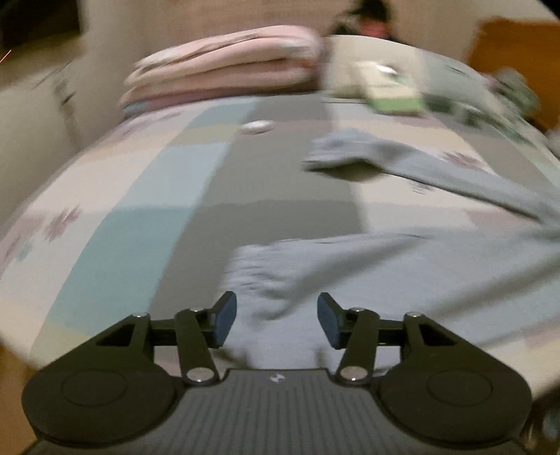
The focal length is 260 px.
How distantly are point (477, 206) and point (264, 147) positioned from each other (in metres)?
0.409

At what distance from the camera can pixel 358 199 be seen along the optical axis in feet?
1.144

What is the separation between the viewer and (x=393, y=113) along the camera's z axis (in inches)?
25.36

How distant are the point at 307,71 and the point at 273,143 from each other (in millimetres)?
499

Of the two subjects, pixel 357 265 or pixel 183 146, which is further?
pixel 183 146

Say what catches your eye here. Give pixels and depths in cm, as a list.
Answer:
- green book (391, 94): 64.8 cm
- pillow (403, 70): 65.1 cm
- folded pink quilt (224, 74): 84.3 cm

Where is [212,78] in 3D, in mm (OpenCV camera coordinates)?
(-251, -612, 859)

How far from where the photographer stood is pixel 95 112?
4.249 feet

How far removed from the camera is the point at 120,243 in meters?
0.330

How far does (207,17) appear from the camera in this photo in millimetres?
1682

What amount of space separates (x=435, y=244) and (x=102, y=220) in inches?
19.96

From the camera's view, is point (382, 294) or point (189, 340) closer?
point (189, 340)

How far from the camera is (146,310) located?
0.808ft

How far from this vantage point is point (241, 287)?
0.252 meters

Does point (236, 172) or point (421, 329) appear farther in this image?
point (236, 172)

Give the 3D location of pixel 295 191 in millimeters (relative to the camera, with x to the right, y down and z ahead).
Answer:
(27, -63, 374)

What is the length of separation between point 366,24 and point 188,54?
814mm

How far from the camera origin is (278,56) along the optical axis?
2.508 ft
